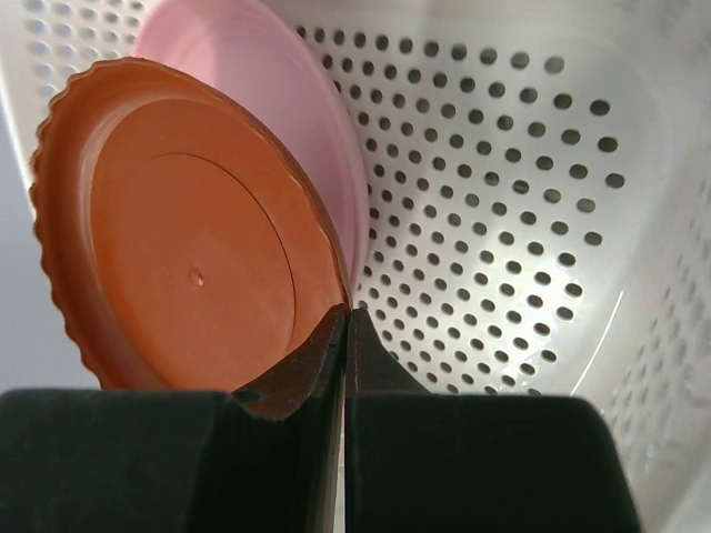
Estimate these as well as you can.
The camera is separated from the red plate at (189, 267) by 7.5 in.
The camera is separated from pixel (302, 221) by 6.0 in.
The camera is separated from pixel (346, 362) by 4.3 in.
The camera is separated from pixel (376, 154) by 8.0 in.
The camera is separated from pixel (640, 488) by 4.1 in.
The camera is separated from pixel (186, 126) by 6.5 in.
